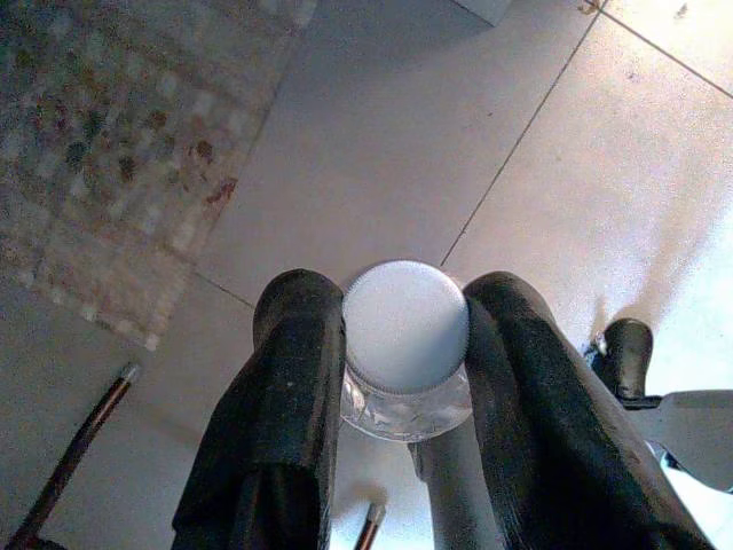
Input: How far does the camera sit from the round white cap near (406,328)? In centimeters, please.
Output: 9.5 cm
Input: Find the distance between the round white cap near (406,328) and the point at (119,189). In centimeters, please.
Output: 67.1 cm
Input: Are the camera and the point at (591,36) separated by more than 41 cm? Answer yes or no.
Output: Yes
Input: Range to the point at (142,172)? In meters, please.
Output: 0.643 m
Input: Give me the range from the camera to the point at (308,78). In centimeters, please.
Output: 61.7 cm
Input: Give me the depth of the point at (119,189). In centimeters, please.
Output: 64.8 cm
